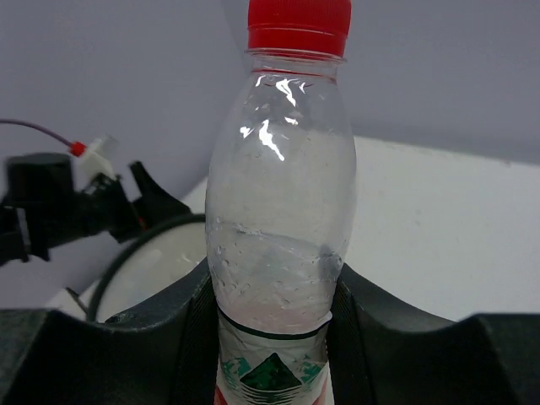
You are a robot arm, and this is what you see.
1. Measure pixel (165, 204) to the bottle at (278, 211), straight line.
44.8 centimetres
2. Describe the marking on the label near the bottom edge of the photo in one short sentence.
The label has a dark green, faceted diamond-like shape on it.
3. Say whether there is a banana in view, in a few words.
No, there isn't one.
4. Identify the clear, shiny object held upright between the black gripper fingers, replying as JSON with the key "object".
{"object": "plastic bottle"}
